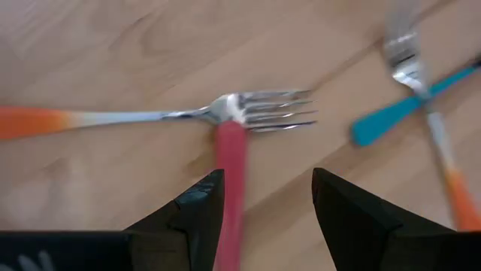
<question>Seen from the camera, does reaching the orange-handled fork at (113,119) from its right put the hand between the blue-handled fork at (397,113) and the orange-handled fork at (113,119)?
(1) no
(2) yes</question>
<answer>2</answer>
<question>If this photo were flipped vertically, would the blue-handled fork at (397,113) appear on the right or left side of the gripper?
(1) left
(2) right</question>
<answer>2</answer>
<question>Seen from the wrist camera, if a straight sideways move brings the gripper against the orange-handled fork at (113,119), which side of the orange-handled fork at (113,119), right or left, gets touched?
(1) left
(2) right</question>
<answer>2</answer>
